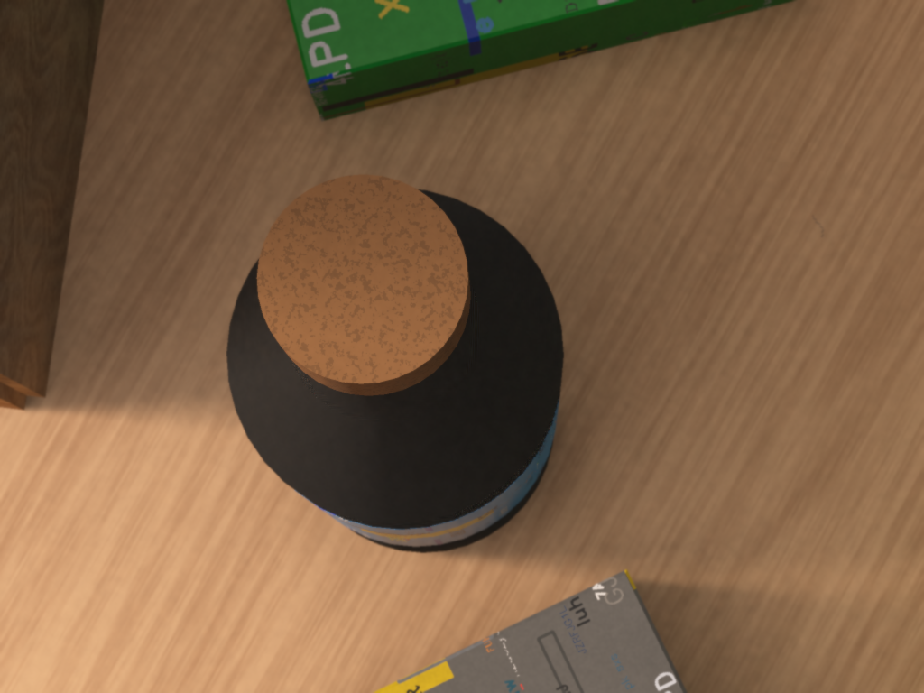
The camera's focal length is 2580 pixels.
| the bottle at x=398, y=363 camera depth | 36 centimeters |
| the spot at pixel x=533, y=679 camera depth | 52 centimeters |
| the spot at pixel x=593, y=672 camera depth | 52 centimeters |
